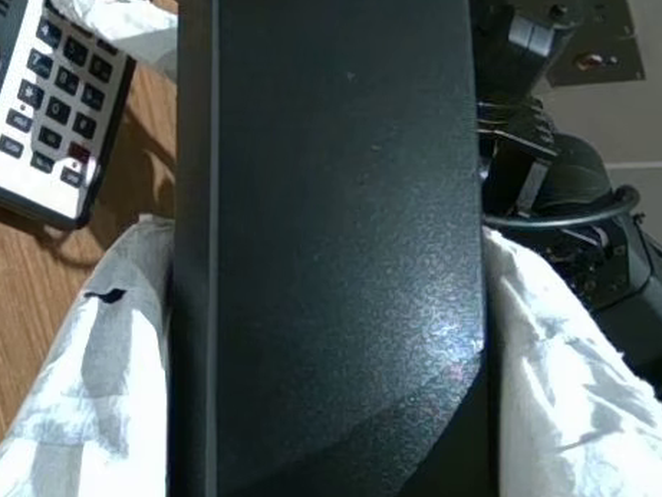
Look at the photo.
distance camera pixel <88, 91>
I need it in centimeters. 46.3 centimeters
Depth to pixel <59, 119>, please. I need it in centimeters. 44.9 centimeters
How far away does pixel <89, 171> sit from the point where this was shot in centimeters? 47.3 centimeters
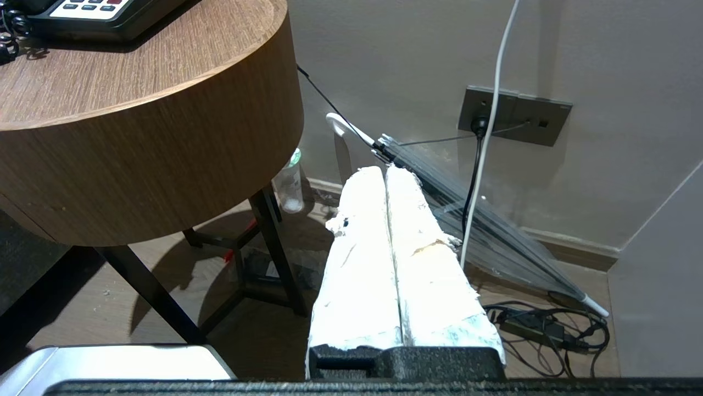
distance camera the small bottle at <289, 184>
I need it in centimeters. 91.2 centimeters
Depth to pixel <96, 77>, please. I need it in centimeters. 32.5 centimeters
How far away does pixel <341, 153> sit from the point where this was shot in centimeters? 83.8 centimeters
